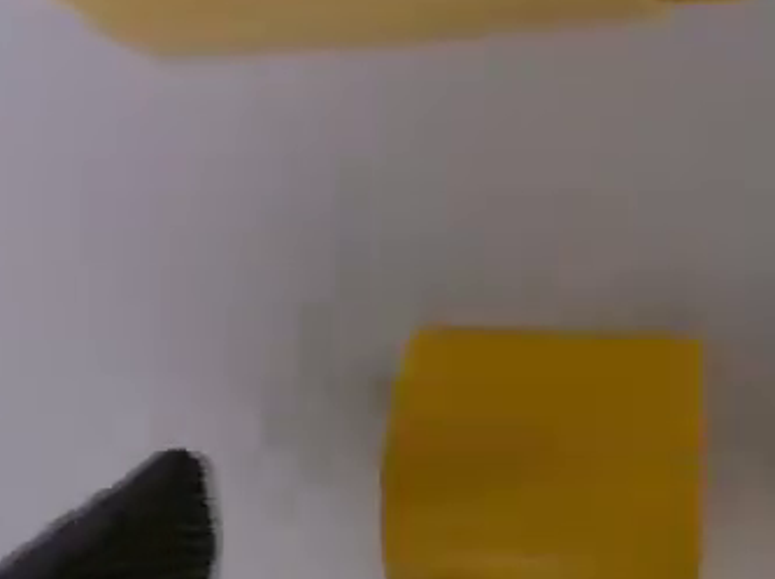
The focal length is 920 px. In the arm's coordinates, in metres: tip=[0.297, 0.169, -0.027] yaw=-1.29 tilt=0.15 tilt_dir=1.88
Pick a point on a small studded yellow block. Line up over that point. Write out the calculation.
Small studded yellow block: pixel (545, 447)
Where the gripper would land: (530, 498)
Error right in the picture ~ 0.003 m
Error up in the picture ~ 0.013 m
Picture right, in the arm's axes = (cos(yaw), sin(yaw)) = (cos(-1.29), sin(-1.29)) = (0.277, -0.961)
Picture up, in the arm's axes = (-sin(yaw), cos(yaw)) = (0.961, 0.277)
Move = error right * picture right + error up * picture up = 0.003 * (0.277, -0.961) + 0.013 * (0.961, 0.277) = (0.013, 0.001) m
Goal = tip + move = (0.297, 0.169) + (0.013, 0.001) = (0.310, 0.170) m
Length of the move = sqrt(0.013**2 + 0.001**2) = 0.013 m
Lined up before the move (within 0.02 m)? 0.013 < 0.02, so yes
